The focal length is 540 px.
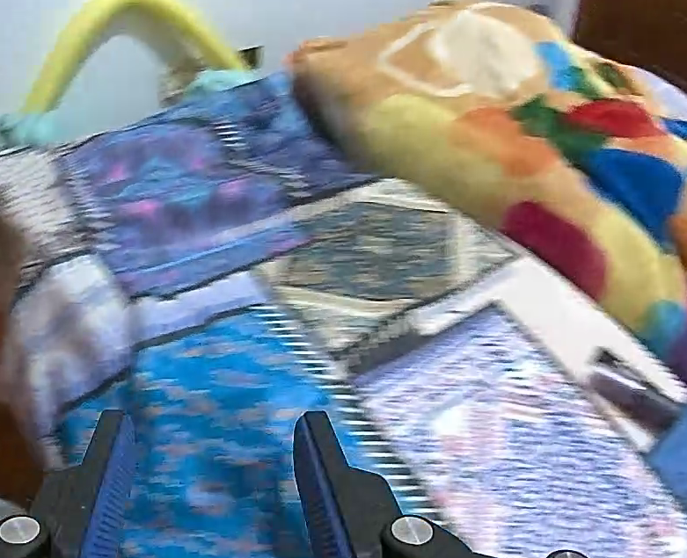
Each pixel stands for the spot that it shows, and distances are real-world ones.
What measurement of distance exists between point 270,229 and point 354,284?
105 millimetres

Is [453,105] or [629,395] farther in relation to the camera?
[453,105]

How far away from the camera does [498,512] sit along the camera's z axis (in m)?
0.330

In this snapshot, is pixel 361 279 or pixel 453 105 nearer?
pixel 361 279

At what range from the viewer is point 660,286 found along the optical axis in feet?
1.662

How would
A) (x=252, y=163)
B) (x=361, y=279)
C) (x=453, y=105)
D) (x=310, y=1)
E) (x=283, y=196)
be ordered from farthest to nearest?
(x=310, y=1) → (x=453, y=105) → (x=252, y=163) → (x=283, y=196) → (x=361, y=279)

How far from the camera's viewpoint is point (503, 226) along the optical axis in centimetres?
58.9

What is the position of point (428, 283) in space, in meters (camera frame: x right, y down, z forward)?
(0.078, 0.004, 0.490)

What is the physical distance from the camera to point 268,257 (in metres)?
0.494

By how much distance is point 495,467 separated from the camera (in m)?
0.356

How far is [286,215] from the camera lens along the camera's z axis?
0.539 meters

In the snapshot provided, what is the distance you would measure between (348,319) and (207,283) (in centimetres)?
12.6

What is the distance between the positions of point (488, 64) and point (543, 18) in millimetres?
250

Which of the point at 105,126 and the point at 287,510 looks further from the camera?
the point at 105,126

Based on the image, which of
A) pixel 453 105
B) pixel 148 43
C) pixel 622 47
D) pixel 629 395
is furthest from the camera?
pixel 622 47

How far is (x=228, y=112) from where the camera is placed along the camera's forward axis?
717 mm

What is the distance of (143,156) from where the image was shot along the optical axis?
54.1 cm

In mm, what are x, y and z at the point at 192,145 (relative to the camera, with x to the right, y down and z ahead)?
(-168, -154, 589)

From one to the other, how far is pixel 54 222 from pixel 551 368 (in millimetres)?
450

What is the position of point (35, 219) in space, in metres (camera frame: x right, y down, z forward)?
(-0.280, -0.058, 0.440)

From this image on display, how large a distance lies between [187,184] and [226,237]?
7.6 cm

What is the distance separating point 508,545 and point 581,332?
219mm

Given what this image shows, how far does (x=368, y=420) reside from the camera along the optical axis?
0.374 metres
